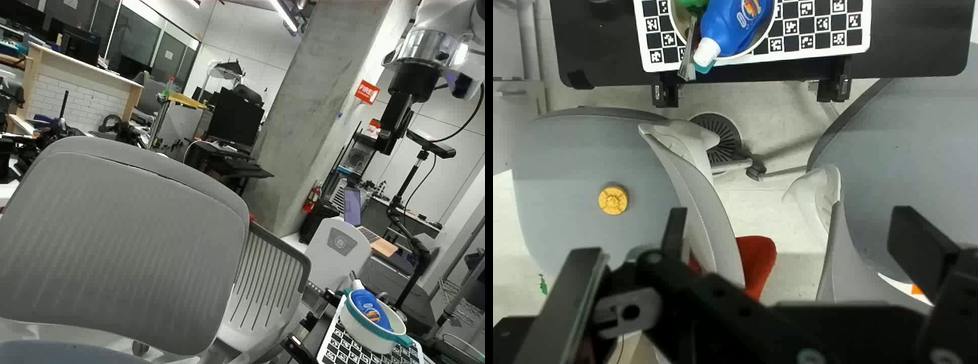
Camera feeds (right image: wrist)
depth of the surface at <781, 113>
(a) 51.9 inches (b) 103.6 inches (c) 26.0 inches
a
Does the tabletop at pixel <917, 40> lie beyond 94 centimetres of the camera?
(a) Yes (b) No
b
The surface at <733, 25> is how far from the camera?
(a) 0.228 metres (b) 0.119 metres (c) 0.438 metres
c
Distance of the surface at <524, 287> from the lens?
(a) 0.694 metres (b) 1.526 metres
b
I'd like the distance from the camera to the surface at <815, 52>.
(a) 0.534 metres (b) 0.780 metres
a
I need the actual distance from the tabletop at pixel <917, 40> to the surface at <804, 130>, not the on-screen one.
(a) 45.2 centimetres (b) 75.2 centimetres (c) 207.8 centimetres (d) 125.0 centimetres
b
